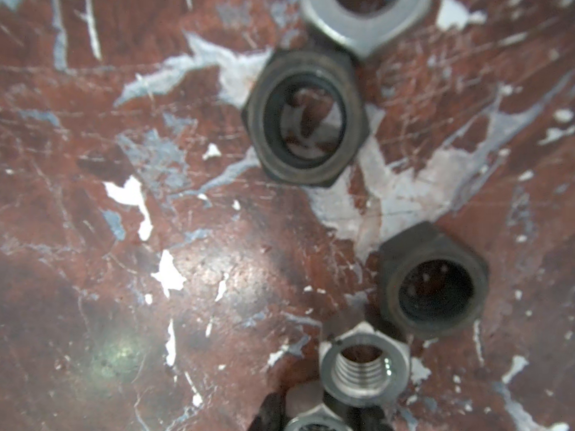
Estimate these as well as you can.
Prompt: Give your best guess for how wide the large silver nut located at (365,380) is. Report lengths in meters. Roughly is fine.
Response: 0.02 m

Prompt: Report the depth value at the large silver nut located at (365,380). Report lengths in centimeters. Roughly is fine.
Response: 8 cm

